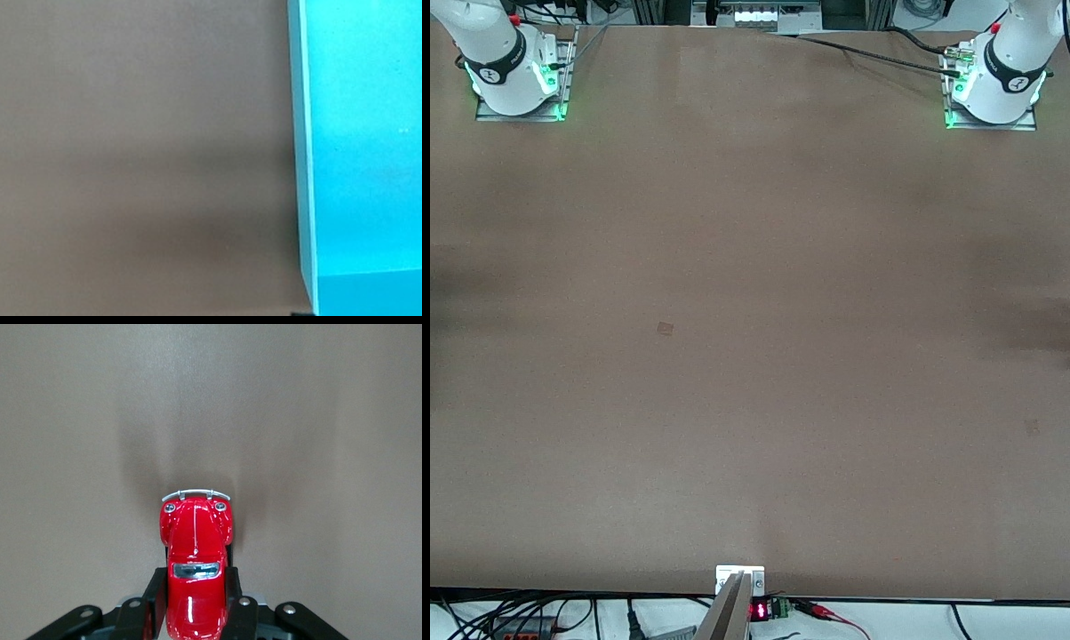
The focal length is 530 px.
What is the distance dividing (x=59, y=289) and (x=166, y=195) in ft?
0.518

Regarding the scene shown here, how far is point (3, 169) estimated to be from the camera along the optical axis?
0.551 m

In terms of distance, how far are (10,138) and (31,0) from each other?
144mm

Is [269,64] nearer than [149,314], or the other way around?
[269,64]

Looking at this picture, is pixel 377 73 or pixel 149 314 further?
pixel 149 314

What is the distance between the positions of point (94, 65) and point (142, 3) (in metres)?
0.080

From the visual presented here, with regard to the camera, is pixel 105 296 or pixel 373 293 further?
pixel 105 296

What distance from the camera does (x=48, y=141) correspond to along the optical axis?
1.798 feet

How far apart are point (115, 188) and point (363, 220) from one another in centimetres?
26.2

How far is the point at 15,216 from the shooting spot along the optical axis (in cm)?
56.0

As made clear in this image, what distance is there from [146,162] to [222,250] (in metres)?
0.124

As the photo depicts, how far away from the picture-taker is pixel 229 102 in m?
0.549

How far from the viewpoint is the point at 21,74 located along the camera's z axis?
53.5cm

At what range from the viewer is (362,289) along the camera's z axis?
1.815 feet

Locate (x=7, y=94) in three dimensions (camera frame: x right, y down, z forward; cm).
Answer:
(-21.2, -6.7, 53.7)

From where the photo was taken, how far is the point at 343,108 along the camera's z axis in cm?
55.3

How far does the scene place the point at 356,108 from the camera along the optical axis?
554 millimetres

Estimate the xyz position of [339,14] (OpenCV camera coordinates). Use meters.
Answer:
(0.127, -0.144, 0.536)

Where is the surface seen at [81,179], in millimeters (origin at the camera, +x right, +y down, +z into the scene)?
(-137, 22, 556)

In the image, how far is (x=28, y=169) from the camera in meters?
0.552

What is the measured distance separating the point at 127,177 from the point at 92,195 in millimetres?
42
